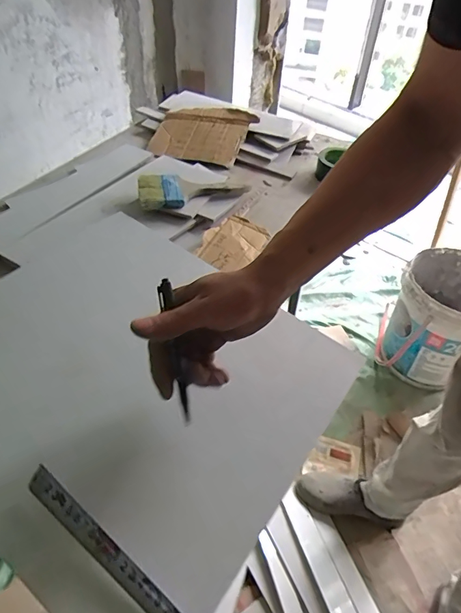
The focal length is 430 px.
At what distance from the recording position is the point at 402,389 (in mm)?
1405

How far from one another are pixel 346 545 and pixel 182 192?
0.911m

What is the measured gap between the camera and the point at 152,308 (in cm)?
64.5

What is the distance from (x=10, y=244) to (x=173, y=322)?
16.30 inches

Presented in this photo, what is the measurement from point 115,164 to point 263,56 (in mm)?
904

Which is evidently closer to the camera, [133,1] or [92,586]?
[92,586]

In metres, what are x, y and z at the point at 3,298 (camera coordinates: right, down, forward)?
(-0.300, -0.014, 0.585)

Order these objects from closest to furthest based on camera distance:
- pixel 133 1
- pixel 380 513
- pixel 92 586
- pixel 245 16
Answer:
pixel 92 586
pixel 380 513
pixel 133 1
pixel 245 16

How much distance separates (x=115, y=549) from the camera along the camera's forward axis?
0.396 m

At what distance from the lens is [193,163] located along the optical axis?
889 millimetres

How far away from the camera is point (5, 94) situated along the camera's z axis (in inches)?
41.00

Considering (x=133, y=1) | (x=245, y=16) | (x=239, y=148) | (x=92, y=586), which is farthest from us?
(x=245, y=16)

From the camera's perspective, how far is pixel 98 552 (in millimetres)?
402

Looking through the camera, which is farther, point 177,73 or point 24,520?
point 177,73

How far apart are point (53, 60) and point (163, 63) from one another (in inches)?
16.23

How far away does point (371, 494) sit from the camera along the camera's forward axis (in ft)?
3.482

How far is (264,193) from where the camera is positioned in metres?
0.849

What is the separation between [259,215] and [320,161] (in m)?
0.234

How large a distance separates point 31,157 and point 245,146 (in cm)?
63.0

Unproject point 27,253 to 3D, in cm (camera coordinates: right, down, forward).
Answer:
(-29.7, -8.0, 64.0)

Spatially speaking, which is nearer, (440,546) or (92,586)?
(92,586)

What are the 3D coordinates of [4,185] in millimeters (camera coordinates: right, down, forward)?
(-608, -330, 1159)

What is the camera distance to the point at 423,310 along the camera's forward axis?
120.0cm
